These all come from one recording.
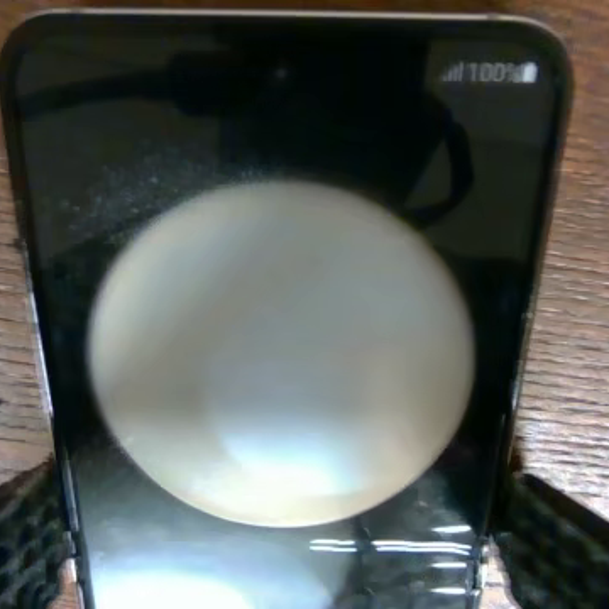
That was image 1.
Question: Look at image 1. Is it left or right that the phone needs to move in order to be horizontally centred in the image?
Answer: right

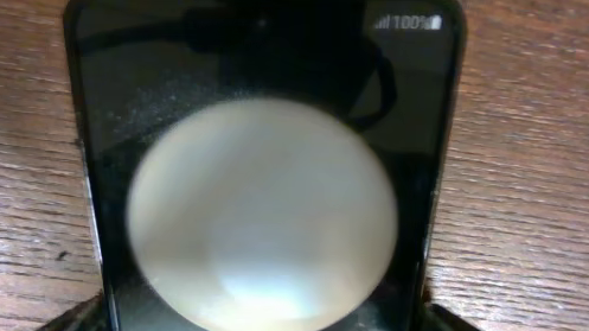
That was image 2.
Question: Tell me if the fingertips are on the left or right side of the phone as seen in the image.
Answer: right

